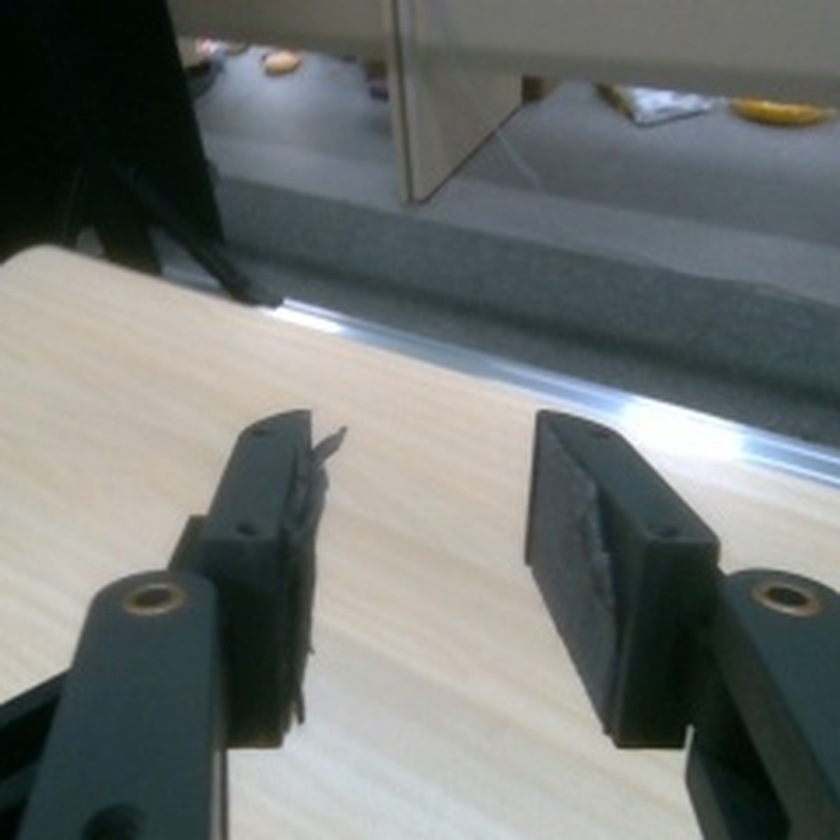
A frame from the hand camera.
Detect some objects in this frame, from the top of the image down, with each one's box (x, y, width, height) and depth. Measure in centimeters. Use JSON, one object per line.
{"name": "yellow object", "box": [262, 49, 39, 28], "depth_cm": 247.8}
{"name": "yellow object", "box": [732, 98, 104, 28], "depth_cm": 186.1}

